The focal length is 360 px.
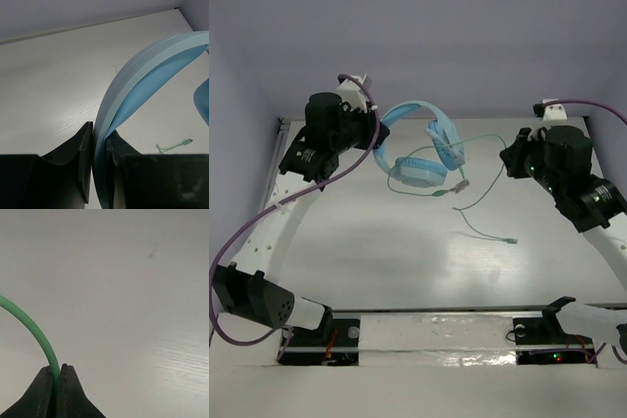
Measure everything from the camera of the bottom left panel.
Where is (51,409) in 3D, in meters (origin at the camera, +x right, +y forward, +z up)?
(-0.016, 0.104, -0.028)

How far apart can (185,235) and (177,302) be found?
108mm

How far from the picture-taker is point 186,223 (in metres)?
0.551

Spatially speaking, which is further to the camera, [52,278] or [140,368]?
[52,278]

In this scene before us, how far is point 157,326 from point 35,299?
0.610 ft

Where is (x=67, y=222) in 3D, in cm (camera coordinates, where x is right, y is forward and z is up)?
(-6.1, 58.7, 14.9)

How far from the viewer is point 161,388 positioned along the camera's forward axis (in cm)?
46.6

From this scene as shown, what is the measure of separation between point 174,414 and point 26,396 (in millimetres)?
378

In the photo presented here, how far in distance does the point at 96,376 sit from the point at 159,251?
0.677 feet

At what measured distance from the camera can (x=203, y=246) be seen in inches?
20.98

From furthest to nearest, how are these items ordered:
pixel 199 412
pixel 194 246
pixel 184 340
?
pixel 194 246, pixel 184 340, pixel 199 412

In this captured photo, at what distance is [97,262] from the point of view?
550 mm

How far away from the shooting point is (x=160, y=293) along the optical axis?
20.31 inches

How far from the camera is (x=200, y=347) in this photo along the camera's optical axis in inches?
18.86

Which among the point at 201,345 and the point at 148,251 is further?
the point at 148,251

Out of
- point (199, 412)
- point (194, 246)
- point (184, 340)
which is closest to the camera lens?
point (199, 412)

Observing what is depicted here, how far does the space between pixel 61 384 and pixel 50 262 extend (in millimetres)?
463

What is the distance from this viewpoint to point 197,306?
19.70 inches

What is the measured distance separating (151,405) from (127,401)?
3.0 cm

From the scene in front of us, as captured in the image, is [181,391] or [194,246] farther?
[194,246]

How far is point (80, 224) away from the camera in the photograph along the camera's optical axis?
58.1 cm

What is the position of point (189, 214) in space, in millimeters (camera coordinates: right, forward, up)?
(127, 556, 148)

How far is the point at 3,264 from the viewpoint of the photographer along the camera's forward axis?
57.6 centimetres
